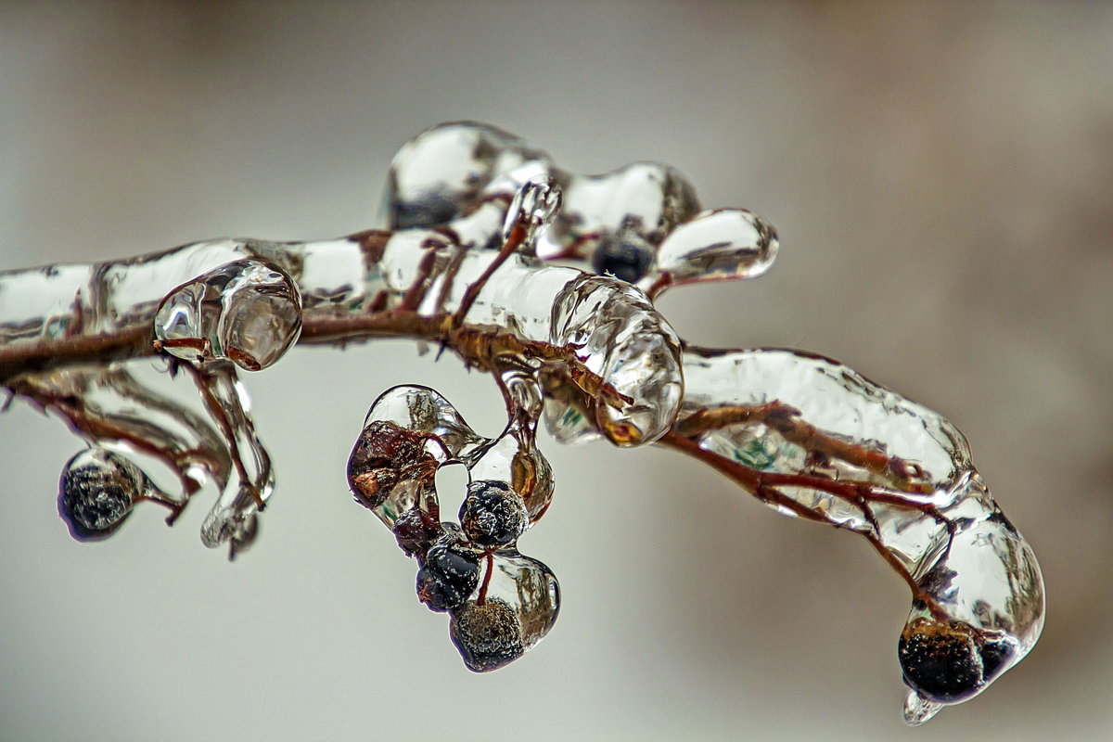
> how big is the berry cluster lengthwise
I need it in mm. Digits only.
27
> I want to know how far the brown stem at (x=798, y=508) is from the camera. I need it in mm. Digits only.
168
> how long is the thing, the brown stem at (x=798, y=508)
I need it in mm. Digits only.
33
